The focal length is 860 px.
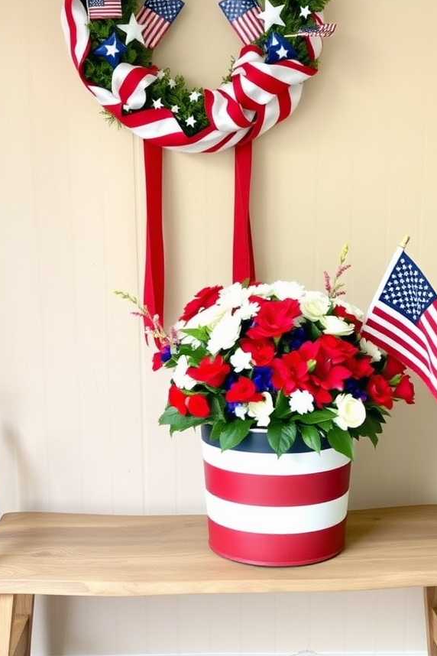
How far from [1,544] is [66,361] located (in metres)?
0.53

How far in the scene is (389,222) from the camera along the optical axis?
2.30 metres

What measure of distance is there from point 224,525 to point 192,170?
0.93 meters

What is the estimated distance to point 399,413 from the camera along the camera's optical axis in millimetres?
2366

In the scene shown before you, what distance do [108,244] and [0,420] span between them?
571 millimetres

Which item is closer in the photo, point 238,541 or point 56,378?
point 238,541

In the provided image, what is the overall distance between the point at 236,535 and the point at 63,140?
111 centimetres

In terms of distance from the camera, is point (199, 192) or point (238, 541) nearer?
point (238, 541)

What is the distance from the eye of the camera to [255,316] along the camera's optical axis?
1811 millimetres

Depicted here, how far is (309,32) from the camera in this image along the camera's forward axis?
211cm

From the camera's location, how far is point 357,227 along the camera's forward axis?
2301mm

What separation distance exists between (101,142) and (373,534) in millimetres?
1217

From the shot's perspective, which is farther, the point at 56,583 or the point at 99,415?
the point at 99,415

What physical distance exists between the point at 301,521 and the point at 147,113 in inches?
40.9

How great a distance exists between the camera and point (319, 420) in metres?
1.78

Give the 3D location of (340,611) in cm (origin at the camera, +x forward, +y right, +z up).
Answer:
(242, 35, -81)

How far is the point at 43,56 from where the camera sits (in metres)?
2.22

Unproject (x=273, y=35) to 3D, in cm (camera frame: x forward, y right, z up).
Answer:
(210, 13, 70)

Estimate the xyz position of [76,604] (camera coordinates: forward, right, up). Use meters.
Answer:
(2.39, -0.40, -0.78)

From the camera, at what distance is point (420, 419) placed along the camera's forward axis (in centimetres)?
236

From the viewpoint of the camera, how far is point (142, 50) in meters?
2.16
